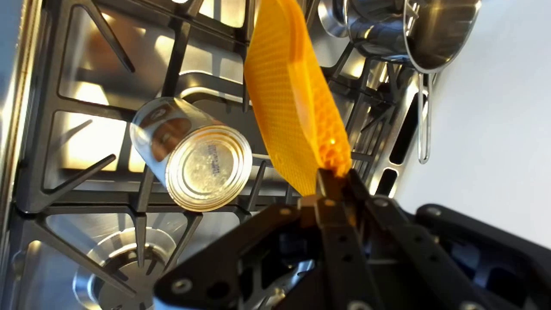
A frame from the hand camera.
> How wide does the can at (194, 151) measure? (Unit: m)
Approx. 0.069 m
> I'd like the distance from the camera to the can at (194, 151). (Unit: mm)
Approx. 239 mm
